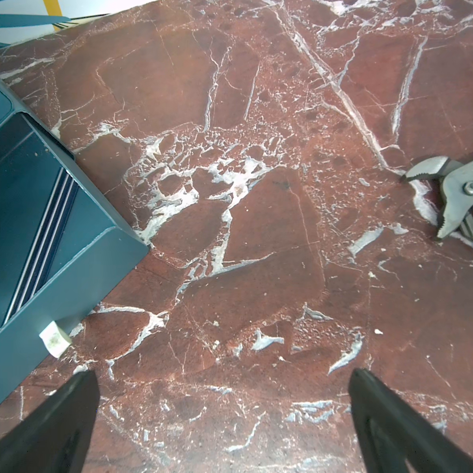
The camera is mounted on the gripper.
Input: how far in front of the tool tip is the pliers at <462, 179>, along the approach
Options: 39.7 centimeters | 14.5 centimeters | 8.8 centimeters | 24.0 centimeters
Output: 14.5 centimeters
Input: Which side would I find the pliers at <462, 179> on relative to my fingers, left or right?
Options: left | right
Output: right
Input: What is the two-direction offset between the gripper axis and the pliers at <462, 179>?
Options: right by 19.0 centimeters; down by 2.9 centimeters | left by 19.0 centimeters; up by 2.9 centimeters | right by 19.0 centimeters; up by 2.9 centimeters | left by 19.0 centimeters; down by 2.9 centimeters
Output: right by 19.0 centimeters; up by 2.9 centimeters
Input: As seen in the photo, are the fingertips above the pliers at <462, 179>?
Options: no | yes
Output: no
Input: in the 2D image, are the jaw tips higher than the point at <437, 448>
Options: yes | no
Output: yes
